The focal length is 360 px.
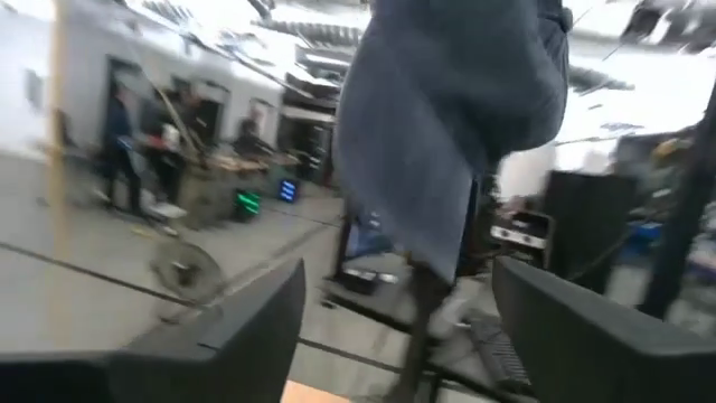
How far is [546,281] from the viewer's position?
0.277 ft

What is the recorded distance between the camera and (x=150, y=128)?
4.217 m

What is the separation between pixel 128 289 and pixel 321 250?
7.438ft

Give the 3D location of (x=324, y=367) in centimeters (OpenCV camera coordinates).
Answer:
(-23.6, 107.1, 237.9)

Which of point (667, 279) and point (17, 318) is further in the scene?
point (17, 318)

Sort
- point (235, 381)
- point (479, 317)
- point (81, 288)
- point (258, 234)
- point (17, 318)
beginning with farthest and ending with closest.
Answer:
point (258, 234) → point (81, 288) → point (17, 318) → point (479, 317) → point (235, 381)

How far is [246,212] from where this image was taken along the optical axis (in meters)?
5.235

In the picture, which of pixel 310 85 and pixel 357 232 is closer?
pixel 357 232

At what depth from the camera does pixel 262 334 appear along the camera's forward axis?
0.241 ft

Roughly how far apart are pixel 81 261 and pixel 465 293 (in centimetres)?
328.3

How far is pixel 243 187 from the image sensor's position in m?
5.255

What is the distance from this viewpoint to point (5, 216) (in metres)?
3.608

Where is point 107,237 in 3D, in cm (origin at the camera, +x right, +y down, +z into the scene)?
(-257.1, 33.2, 364.8)

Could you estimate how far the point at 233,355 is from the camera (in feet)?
0.204

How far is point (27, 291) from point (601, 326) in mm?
3443

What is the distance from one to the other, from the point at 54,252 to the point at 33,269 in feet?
1.160

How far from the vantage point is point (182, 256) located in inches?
100.20

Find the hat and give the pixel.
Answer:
[459,123]
